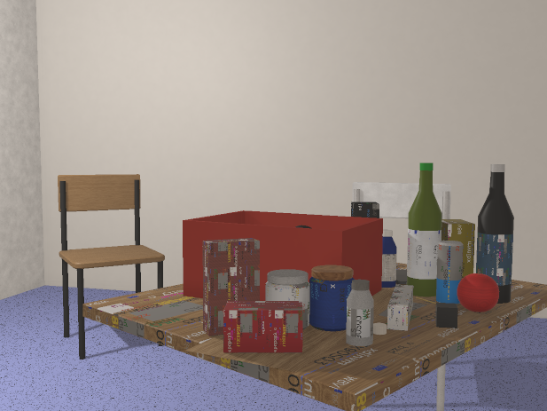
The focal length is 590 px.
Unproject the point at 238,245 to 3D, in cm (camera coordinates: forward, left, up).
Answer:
(105.2, 6.1, -7.1)

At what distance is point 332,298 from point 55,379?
194.3cm

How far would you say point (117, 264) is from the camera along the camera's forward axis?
2.877 meters

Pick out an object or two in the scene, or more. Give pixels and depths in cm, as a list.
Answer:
- can [449, 271]: 123.6 cm
- block [446, 315]: 108.4 cm
- box [262, 327]: 95.3 cm

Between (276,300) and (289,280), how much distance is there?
44 millimetres

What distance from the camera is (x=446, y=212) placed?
2464 millimetres

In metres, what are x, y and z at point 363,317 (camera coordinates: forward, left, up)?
(0.981, -0.149, -0.187)

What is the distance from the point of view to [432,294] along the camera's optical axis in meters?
1.324

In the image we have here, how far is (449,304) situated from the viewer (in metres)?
1.104

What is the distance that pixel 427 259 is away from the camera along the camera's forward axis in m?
1.315

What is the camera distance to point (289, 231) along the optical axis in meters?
1.203

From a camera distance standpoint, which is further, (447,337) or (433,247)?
(433,247)

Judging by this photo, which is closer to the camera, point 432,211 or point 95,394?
point 432,211

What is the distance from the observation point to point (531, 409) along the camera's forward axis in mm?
2226

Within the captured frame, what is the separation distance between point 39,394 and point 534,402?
6.477 feet

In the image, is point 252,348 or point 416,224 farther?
point 416,224

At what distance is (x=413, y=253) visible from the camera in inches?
52.31

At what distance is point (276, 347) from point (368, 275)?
0.408 m
